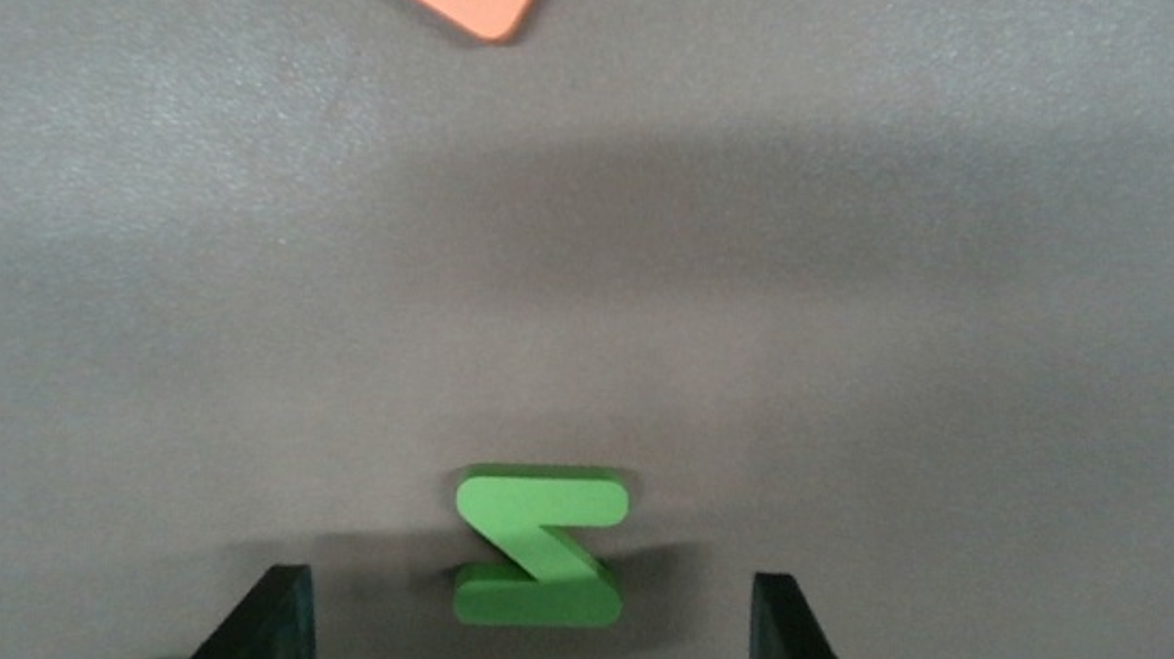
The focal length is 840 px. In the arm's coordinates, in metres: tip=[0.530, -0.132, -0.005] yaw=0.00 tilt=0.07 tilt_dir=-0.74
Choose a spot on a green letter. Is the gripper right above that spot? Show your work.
Green letter: pixel (518, 505)
Going straight down, the gripper lands at: (531, 620)
Gap right in the picture ~ -0.002 m
Gap up in the picture ~ 0.025 m
Picture right, in the arm's axes = (cos(yaw), sin(yaw)) = (cos(0.00), sin(0.00)) = (1.000, 0.000)
Picture up, in the arm's axes = (-sin(yaw), cos(yaw)) = (0.000, 1.000)
Move = gap right * picture right + gap up * picture up = -0.002 * (1.000, 0.000) + 0.025 * (0.000, 1.000) = (-0.002, 0.025) m
Target = tip + move = (0.530, -0.132) + (-0.002, 0.025) = (0.528, -0.107) m
Length of the move = sqrt((-0.002)**2 + 0.025**2) = 0.025 m
Lined up (within 0.02 m)? 0.025 >= 0.02, so no
